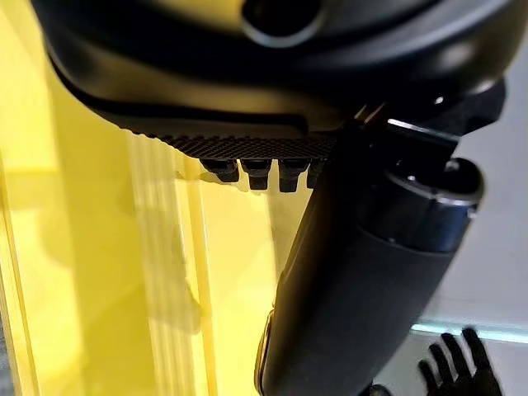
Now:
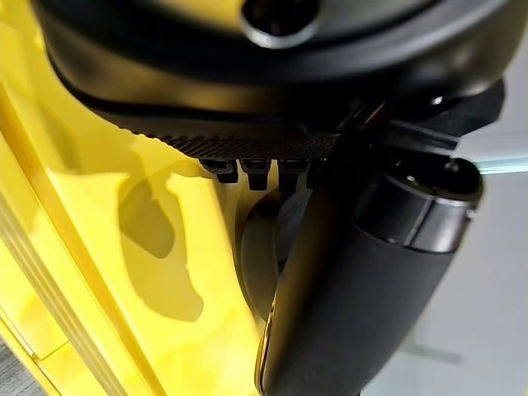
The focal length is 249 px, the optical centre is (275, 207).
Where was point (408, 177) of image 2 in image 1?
on the gripper
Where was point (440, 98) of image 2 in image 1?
on the gripper
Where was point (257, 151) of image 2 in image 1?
on the gripper
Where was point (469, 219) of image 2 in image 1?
on the gripper
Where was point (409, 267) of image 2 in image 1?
on the gripper
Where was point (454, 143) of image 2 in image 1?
on the gripper
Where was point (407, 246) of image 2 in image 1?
on the gripper
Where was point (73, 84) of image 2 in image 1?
on the gripper
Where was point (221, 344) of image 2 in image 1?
out of view
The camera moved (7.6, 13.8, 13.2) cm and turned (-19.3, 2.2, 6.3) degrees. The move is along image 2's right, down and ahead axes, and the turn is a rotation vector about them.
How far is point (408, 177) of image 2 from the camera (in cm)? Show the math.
Match in image 1: it moves with the camera, so can't triangulate
Depth by eye: about 4.5 cm
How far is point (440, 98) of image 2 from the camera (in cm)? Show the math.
Match in image 1: it moves with the camera, so can't triangulate
Depth by eye: about 5.1 cm
